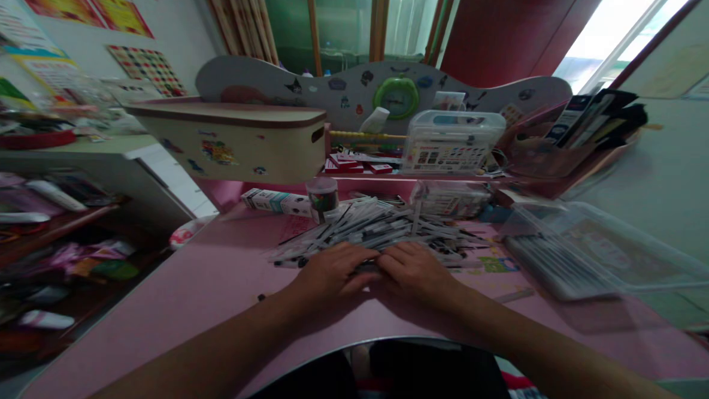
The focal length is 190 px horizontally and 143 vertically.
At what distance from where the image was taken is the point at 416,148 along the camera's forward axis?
1.042ft

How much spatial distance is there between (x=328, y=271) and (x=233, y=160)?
243 millimetres

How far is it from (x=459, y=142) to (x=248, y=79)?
0.41m

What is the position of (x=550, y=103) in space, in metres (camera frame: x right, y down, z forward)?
(0.395, -0.257, 0.324)

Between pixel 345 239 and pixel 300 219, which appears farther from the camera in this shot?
pixel 300 219

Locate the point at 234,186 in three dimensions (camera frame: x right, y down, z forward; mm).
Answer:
(-295, -45, 488)

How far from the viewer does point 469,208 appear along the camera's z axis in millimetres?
427

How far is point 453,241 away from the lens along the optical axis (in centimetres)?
37.3

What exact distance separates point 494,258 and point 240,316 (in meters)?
0.42

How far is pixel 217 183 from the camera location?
431mm

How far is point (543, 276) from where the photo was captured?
0.30m

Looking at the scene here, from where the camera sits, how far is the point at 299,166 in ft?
0.99

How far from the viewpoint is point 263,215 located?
46.7cm

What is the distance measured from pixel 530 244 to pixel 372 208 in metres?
0.34

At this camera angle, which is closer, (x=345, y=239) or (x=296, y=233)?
(x=345, y=239)

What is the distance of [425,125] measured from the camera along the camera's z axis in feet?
0.93

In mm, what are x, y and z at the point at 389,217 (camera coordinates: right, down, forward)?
(75, 50, 394)

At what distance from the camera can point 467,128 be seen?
0.29 metres

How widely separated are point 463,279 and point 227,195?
54.6 centimetres

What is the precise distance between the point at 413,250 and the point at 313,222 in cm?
25.2
